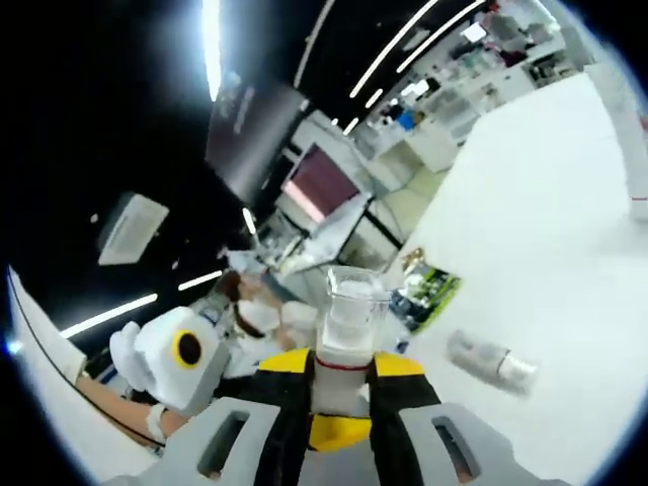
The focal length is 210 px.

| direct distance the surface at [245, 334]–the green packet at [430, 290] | 47.7 inches |
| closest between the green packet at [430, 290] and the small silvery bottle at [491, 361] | The small silvery bottle |
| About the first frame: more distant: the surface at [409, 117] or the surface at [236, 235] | The surface at [236, 235] |
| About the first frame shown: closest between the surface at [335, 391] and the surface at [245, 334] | The surface at [335, 391] |
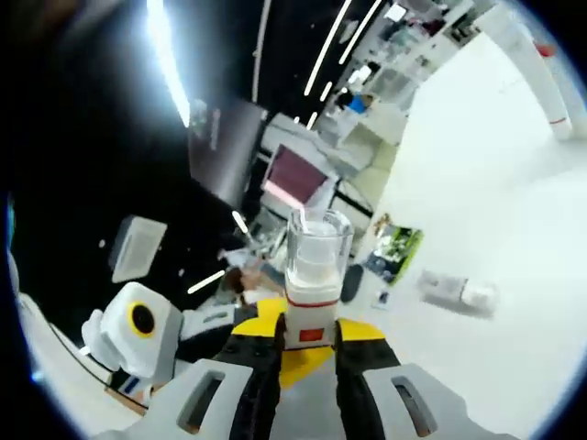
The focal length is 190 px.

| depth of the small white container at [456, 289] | 6.4 inches |
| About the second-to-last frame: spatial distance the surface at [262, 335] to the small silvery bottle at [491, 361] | 53.2 inches |
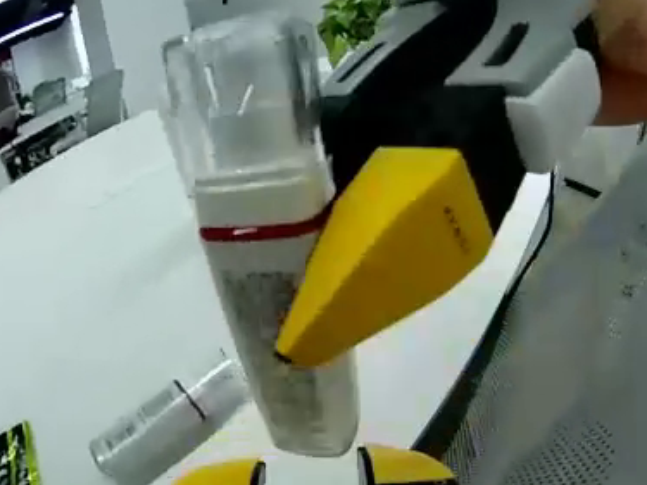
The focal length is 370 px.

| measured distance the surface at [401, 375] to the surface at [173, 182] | 18.2 inches |
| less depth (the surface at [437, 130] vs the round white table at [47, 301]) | The surface at [437, 130] |
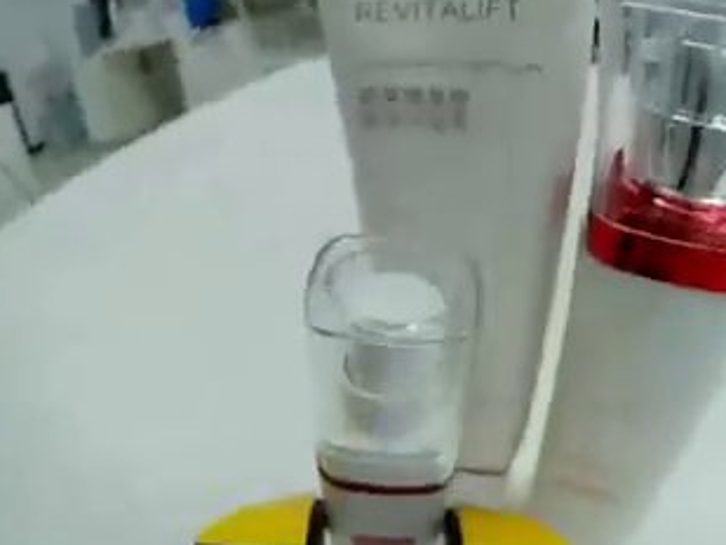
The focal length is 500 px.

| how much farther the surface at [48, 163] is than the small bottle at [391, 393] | 117.6 inches |
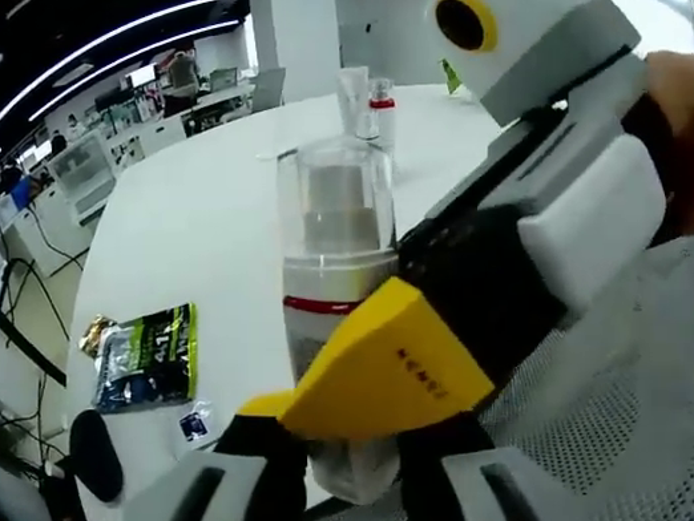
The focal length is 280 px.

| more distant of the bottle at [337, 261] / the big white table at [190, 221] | The big white table |
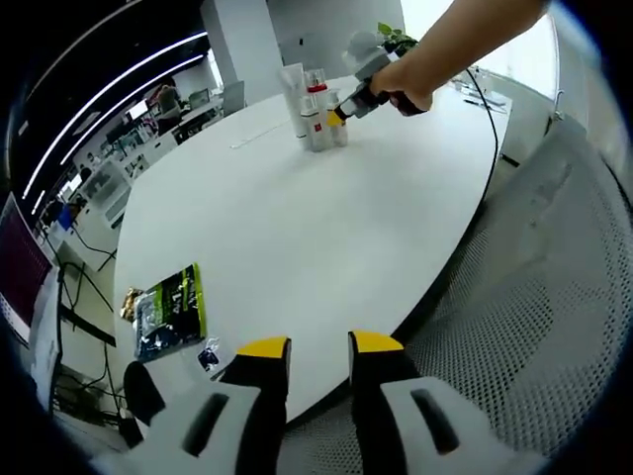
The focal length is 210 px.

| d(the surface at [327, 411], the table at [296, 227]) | 8.7 inches |
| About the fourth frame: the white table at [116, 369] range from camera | 9.8 inches |
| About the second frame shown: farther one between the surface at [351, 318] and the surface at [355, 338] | The surface at [351, 318] |
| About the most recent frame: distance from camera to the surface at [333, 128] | 14.7 inches |
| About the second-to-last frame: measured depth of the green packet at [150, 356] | 9.0 inches |
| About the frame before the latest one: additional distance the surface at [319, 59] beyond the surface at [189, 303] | 83.7 inches |
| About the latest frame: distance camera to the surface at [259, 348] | 3.5 inches |
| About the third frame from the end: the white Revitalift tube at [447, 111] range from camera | 3.4 inches |
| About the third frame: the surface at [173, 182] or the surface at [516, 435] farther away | The surface at [173, 182] |
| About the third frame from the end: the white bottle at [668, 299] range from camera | 3.0 inches |
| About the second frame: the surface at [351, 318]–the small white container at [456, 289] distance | 10.0 inches |
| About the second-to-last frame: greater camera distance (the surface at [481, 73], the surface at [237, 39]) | The surface at [237, 39] |
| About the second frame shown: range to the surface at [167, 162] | 79.8 inches |
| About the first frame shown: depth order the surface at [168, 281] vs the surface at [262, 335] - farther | The surface at [168, 281] |
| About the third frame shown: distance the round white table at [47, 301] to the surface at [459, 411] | 17.4 inches |
